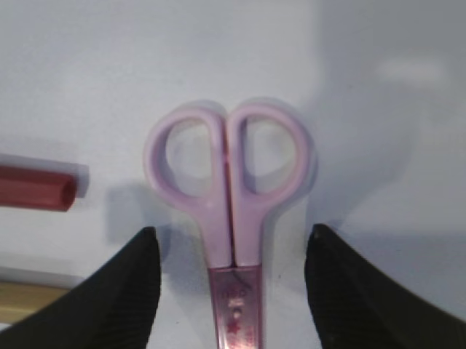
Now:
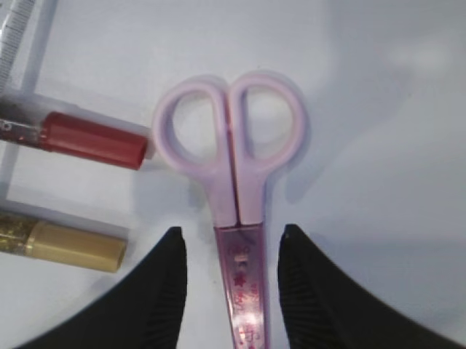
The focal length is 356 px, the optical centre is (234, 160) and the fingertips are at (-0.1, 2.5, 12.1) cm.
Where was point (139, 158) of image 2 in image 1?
[63, 198]
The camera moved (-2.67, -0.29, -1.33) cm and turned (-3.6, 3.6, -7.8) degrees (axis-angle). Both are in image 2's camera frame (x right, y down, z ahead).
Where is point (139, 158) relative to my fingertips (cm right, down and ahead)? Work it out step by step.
In image 1: (63, 198)
Lens distortion: small
With the camera's turn undone = (63, 198) rotated by (3.6, -3.6, 7.8) degrees = (33, 151)
Disparity in x = 33 - 139 = -106 px
Pixels from centre = 33 - 234 = -201 px
Depth = (focal length * move right - pixels from centre * move ahead) / disparity = (356 * (-2.67) - (-201) * (-1.33)) / (-106) = (-950.52 - 267.33) / (-106) = -1217.85 / (-106) = 11.5 cm
Right of the camera = (x - centre x) * depth / focal length = (139 - 234) * 11.5 / 356 = -3.1 cm
Down from the camera = (y - centre y) * depth / focal length = (158 - 160) * 11.5 / 356 = -0.1 cm
Offset = (right, down, depth) - fingertips = (-3.1, -0.1, 11.5) - (-0.1, 2.5, 12.1) = (-3.0, -2.6, -0.6) cm
Between the fingers? no
